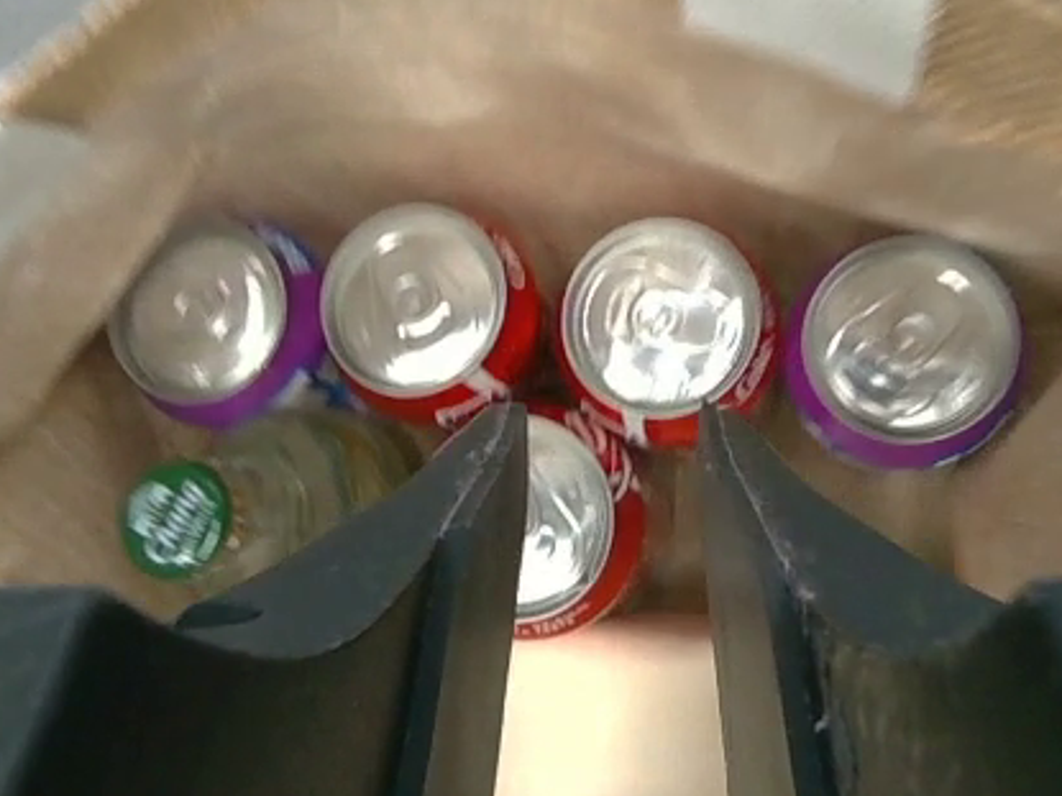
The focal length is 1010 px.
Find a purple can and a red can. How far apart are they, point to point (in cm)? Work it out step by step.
Purple can: pixel (907, 334), depth ≈ 26.8 cm
Red can: pixel (436, 310), depth ≈ 28.7 cm
Gap across the image ≈ 12.9 cm
Depth gap = 28.7 − 26.8 = 1.9 cm
Total distance = √(gap across the image² + depth gap²) = √(12.9² + 1.9²) = 13.0 cm
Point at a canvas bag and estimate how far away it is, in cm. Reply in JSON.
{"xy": [1042, 149], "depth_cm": 14.9}
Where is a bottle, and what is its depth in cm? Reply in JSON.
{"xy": [208, 520], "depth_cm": 22.4}
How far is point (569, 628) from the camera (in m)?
0.271
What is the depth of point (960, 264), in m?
0.268
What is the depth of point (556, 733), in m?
0.315
